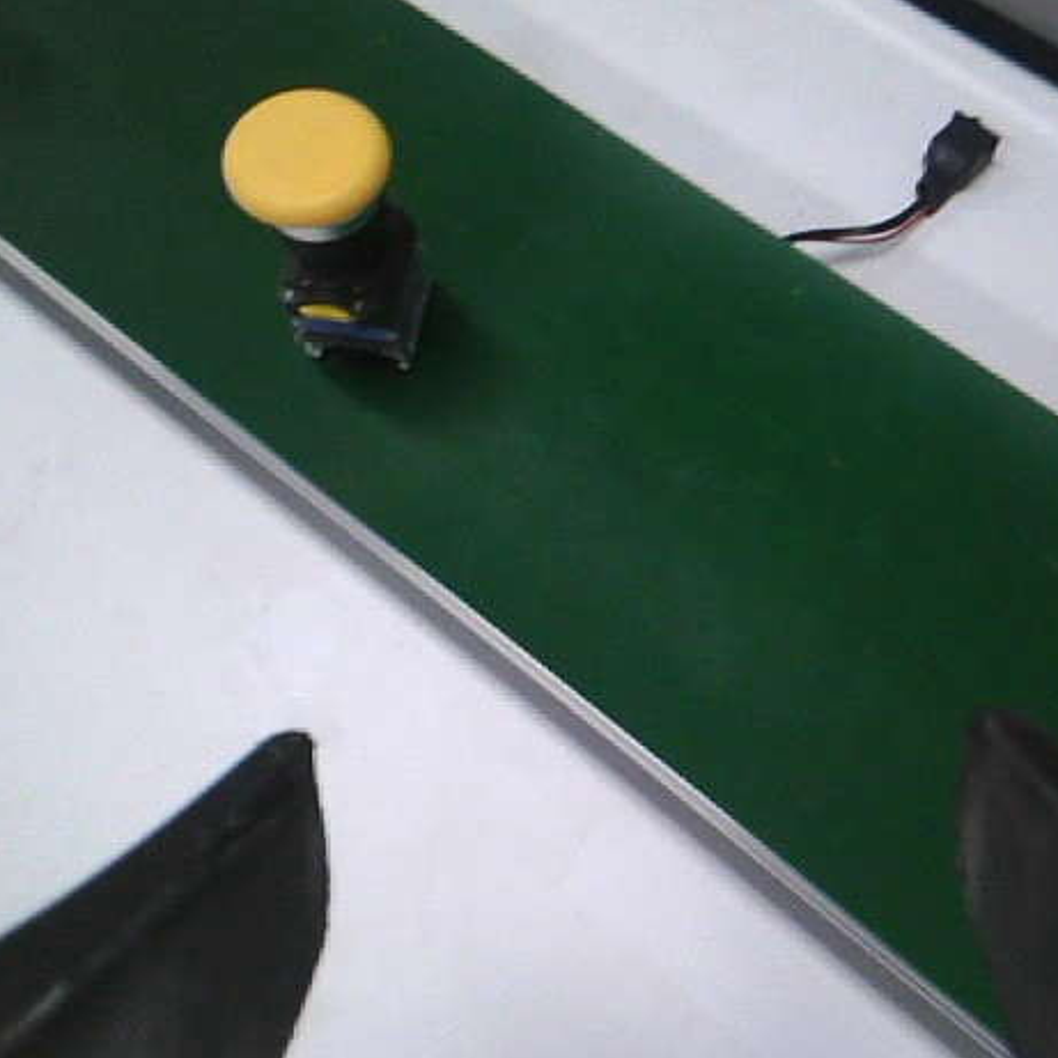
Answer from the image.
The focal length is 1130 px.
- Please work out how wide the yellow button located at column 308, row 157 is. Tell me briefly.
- I'd say 0.034 m.
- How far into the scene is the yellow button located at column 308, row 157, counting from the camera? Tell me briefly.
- Depth: 0.235 m.
